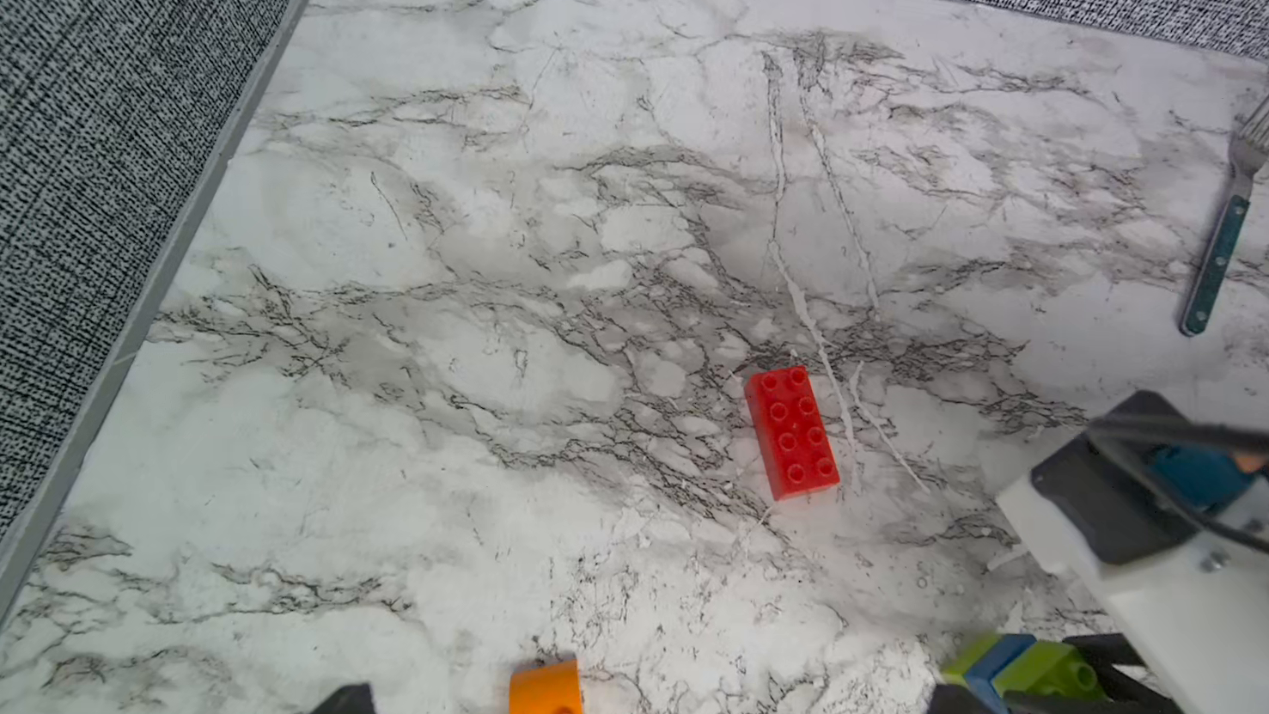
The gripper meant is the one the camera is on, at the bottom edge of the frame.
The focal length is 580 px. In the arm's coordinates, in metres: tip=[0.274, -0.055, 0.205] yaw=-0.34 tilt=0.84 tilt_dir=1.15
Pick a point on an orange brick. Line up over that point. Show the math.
Orange brick: pixel (545, 692)
Going straight down, the gripper lands at: (604, 656)
Offset right in the picture ≈ -0.026 m
Offset up in the picture ≈ -0.012 m
Picture right, in the arm's axes = (cos(yaw), sin(yaw)) = (cos(-0.34), sin(-0.34)) = (0.943, -0.333)
Picture up, in the arm's axes = (-sin(yaw), cos(yaw)) = (0.333, 0.943)
Move = offset right · picture right + offset up · picture up = -0.026 · (0.943, -0.333) + (-0.012) · (0.333, 0.943) = (-0.029, -0.003) m
Target = tip + move = (0.274, -0.055) + (-0.029, -0.003) = (0.245, -0.058) m
Length of the move = √((-0.029)² + (-0.003)²) = 0.029 m
Already lined up (within 0.02 m)? 0.029 ≥ 0.02, so no
